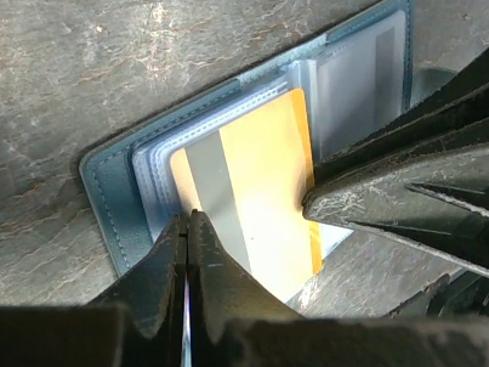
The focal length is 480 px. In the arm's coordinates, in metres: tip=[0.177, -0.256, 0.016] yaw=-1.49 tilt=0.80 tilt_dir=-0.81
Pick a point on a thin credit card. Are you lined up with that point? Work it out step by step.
Thin credit card: pixel (246, 174)
Where the gripper would land if lowered straight down: (167, 215)
Error right in the picture ≈ 0.026 m
Error up in the picture ≈ 0.011 m
Picture right, in the arm's axes = (cos(yaw), sin(yaw)) = (cos(-1.49), sin(-1.49)) = (0.081, -0.997)
Picture up, in the arm's axes = (-sin(yaw), cos(yaw)) = (0.997, 0.081)
Move = error right × picture right + error up × picture up = 0.026 × (0.081, -0.997) + 0.011 × (0.997, 0.081) = (0.013, -0.025) m
New position = tip + move = (0.177, -0.256) + (0.013, -0.025) = (0.190, -0.281) m
Length of the move = √(0.013² + (-0.025)²) = 0.028 m
Lined up (within 0.02 m)? 0.028 ≥ 0.02, so no
